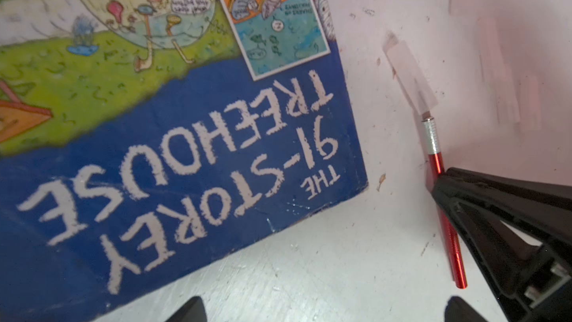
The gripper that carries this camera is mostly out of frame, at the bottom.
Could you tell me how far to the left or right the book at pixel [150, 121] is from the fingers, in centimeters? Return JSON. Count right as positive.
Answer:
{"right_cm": -5.9}
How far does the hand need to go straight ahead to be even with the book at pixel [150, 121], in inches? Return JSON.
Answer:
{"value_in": 1.0}
